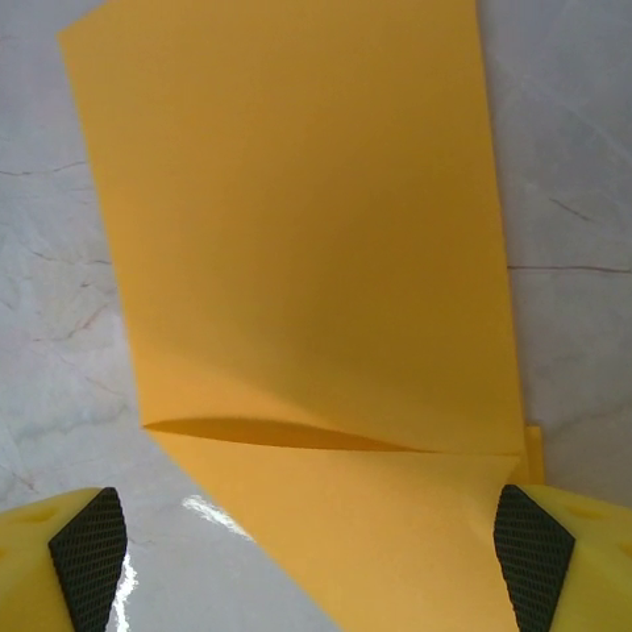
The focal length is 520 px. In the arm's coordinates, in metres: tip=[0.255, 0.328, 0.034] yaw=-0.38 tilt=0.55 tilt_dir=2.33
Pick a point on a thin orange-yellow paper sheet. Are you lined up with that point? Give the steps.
Thin orange-yellow paper sheet: pixel (294, 161)
Where the gripper would land: (359, 458)
Gap right in the image ≈ -0.014 m
Gap up in the image ≈ 0.062 m
Image right, in the arm's axes = (cos(yaw), sin(yaw)) = (cos(-0.38), sin(-0.38)) = (0.929, -0.371)
Image up, in the arm's axes = (-sin(yaw), cos(yaw)) = (0.371, 0.929)
Move = gap right * image right + gap up * image up = -0.014 * (0.929, -0.371) + 0.062 * (0.371, 0.929) = (0.010, 0.063) m
Target = tip + move = (0.255, 0.328) + (0.010, 0.063) = (0.265, 0.391) m
Length of the move = sqrt(0.010^2 + 0.063^2) = 0.064 m
Lined up (within 0.02 m)? 0.064 >= 0.02, so no
